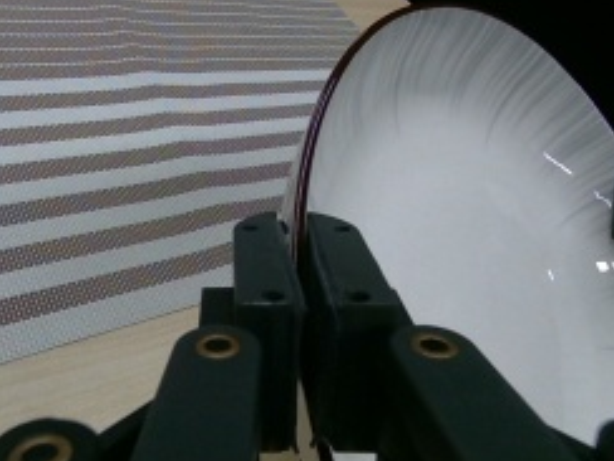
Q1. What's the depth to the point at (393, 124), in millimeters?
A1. Roughly 182 mm from the viewpoint.

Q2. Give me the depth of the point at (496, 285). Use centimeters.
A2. The depth is 19.8 cm.

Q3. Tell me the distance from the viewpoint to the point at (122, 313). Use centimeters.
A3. The point at (122, 313) sits about 22.4 cm away.

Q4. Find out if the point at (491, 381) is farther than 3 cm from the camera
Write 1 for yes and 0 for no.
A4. 1

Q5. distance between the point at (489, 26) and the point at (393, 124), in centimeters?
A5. Close to 5.1 cm.

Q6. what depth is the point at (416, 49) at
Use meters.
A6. 0.181 m.

